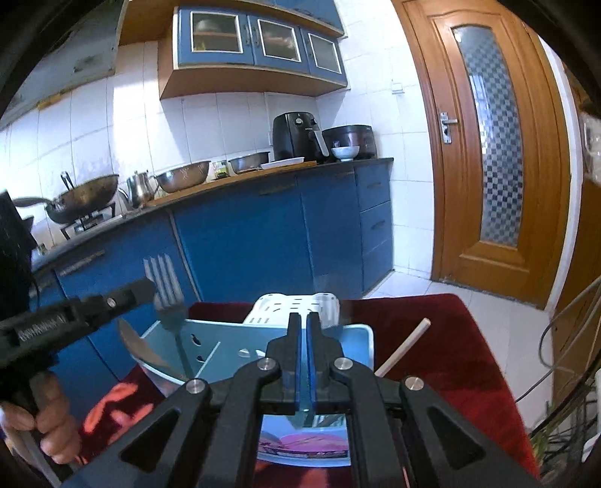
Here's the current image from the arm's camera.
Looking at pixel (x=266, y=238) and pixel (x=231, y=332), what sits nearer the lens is pixel (x=231, y=332).
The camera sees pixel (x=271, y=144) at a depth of 1271 mm.
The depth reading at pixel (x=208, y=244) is 636 mm.
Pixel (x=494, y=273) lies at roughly 1009 mm from the camera.
